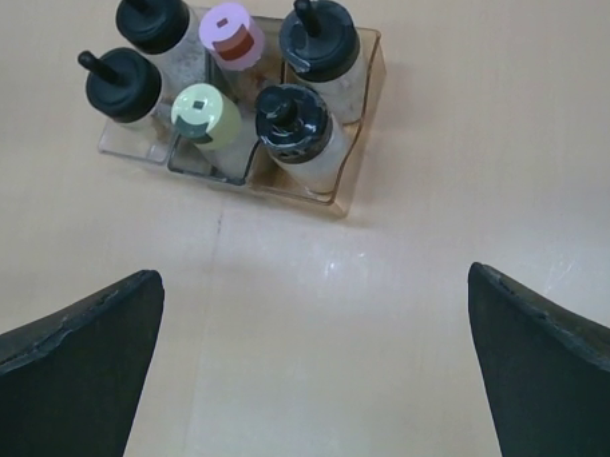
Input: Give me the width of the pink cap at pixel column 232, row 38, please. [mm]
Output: about 44 millimeters
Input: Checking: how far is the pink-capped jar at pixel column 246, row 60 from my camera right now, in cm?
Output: about 44.5 centimeters
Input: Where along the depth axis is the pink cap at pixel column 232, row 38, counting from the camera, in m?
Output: about 0.429 meters
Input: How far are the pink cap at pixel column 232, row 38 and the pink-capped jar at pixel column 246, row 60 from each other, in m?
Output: about 0.023 meters
